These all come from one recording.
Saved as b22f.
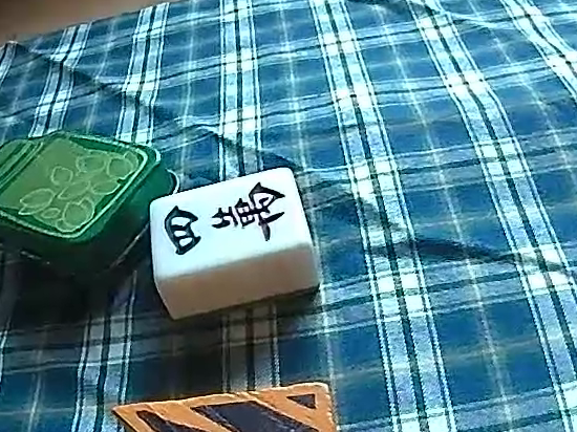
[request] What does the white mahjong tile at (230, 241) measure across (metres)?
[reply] 0.039
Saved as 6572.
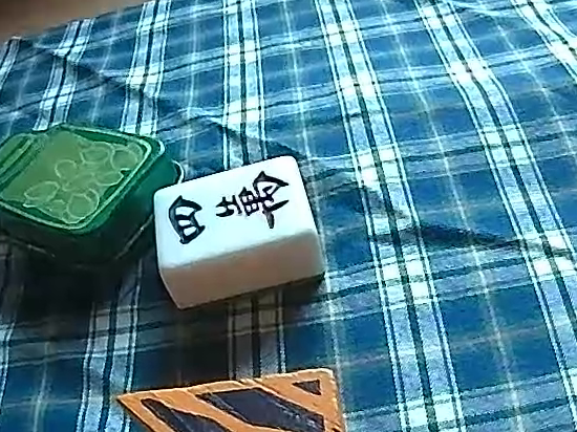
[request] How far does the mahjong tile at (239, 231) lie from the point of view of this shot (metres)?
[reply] 0.154
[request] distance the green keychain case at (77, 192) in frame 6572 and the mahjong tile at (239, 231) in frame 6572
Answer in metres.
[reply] 0.051
